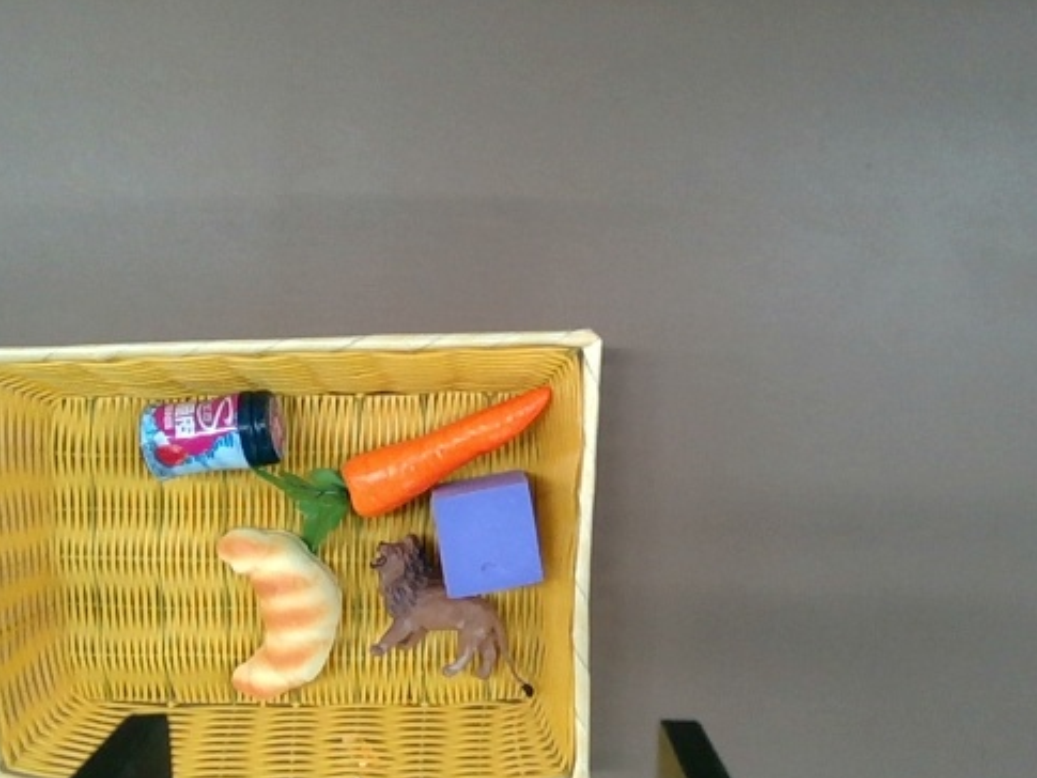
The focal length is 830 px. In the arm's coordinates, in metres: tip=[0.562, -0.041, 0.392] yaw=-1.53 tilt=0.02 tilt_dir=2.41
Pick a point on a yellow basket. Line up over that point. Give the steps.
Yellow basket: pixel (584, 563)
Spot straight below the gripper: (462, 461)
Gap right in the image: about 0.069 m
Gap up in the image: about -0.051 m
Image right, in the arm's axes = (cos(yaw), sin(yaw)) = (cos(-1.53), sin(-1.53)) = (0.041, -0.999)
Image up, in the arm's axes = (-sin(yaw), cos(yaw)) = (0.999, 0.041)
Move = gap right * image right + gap up * image up = 0.069 * (0.041, -0.999) + (-0.051) * (0.999, 0.041) = (-0.048, -0.071) m
Target = tip + move = (0.562, -0.041) + (-0.048, -0.071) = (0.514, -0.112) m
Distance to move = sqrt((-0.048)^2 + (-0.071)^2) = 0.086 m
Lined up already (within 0.02 m)? 0.086 >= 0.02, so no
